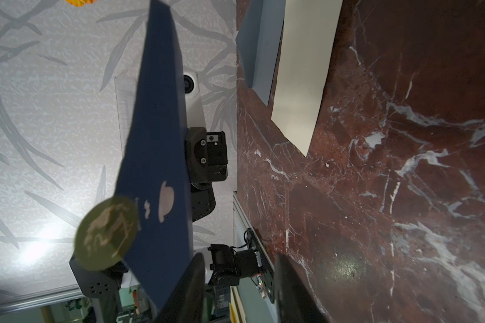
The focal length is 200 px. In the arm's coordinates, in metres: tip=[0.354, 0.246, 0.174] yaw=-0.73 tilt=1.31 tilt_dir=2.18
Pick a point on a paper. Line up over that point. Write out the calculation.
Paper: pixel (313, 6)
Where the gripper would land: (474, 212)
Gap right in the picture: about -0.194 m
Gap up in the picture: about 0.186 m
Picture right, in the arm's axes = (cos(yaw), sin(yaw)) = (cos(-0.73), sin(-0.73)) = (0.745, -0.667)
Picture up, in the arm's axes = (-sin(yaw), cos(yaw)) = (0.667, 0.745)
Move = gap right * picture right + gap up * picture up = -0.194 * (0.745, -0.667) + 0.186 * (0.667, 0.745) = (-0.020, 0.268) m
New position = tip + move = (0.354, 0.246) + (-0.020, 0.268) = (0.334, 0.514) m
Distance to move = sqrt((-0.020)^2 + 0.268^2) = 0.269 m
Lined up before moving (within 0.02 m)? 0.269 >= 0.02, so no
